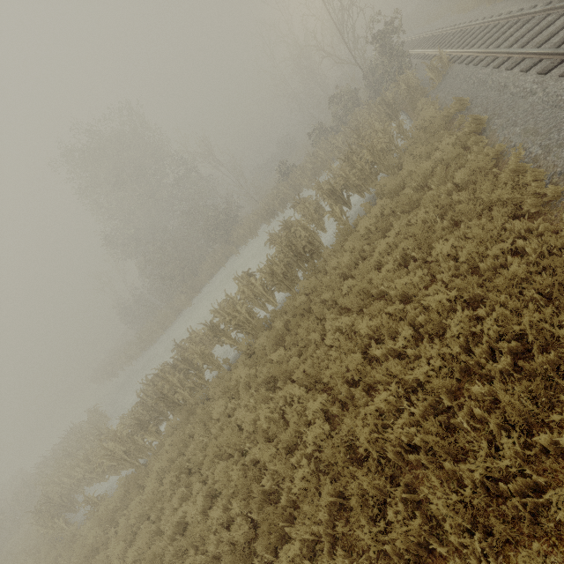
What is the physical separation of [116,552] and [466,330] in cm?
1135

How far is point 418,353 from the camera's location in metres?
5.38

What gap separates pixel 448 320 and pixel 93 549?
13.5 metres

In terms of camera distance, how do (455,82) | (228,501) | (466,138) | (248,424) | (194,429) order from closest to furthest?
(228,501)
(248,424)
(466,138)
(194,429)
(455,82)

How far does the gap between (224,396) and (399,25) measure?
23851 mm

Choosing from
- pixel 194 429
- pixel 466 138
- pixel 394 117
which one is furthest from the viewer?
pixel 394 117

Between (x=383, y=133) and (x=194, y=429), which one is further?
(x=383, y=133)

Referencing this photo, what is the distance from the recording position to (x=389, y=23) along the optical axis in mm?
17875

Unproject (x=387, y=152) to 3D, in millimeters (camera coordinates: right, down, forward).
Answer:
(4540, -5603, 12156)

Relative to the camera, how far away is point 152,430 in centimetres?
1112

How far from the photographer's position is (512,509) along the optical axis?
10.4ft

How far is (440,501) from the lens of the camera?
3373 mm

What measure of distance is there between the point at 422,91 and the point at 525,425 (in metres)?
16.8

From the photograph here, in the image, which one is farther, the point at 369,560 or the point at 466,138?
the point at 466,138

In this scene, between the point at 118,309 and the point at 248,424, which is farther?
the point at 118,309

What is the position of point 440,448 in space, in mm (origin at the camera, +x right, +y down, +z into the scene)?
(2235, 2359, 3984)

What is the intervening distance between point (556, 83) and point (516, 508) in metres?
9.08

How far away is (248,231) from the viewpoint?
26.2 m

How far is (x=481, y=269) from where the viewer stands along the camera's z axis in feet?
17.9

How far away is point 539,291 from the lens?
443 centimetres

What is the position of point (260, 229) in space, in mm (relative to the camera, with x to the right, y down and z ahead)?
(-2089, -5073, 27281)
